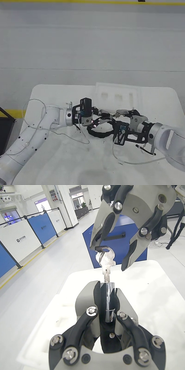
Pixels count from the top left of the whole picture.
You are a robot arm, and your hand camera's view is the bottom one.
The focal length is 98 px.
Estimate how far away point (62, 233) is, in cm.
503.1
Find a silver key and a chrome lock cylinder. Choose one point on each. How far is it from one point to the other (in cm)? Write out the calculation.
Silver key: pixel (106, 261), depth ~ 11.8 cm
Chrome lock cylinder: pixel (108, 303), depth ~ 11.2 cm
Offset across the image ~ 5.0 cm
Depth offset = 11.8 - 11.2 = 0.6 cm
Total distance = sqrt(offset across the image**2 + depth offset**2) = sqrt(5.0**2 + 0.6**2) = 5.0 cm
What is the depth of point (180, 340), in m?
0.280
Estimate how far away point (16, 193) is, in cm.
376.1
